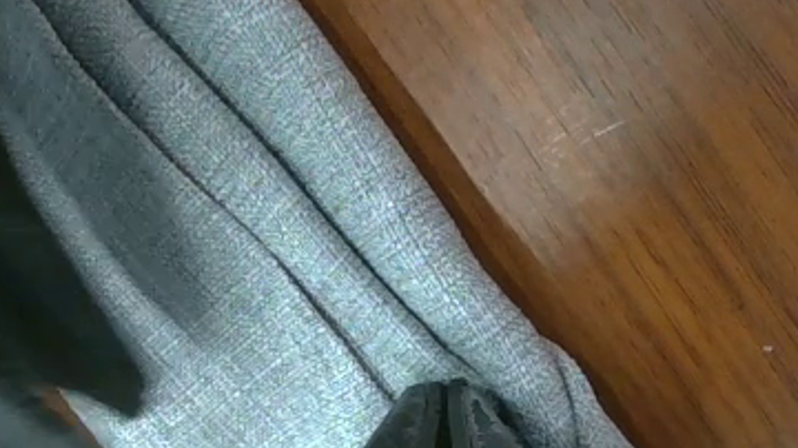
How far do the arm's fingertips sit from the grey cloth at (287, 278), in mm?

About 34 mm

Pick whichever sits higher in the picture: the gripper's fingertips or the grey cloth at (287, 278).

The grey cloth at (287, 278)

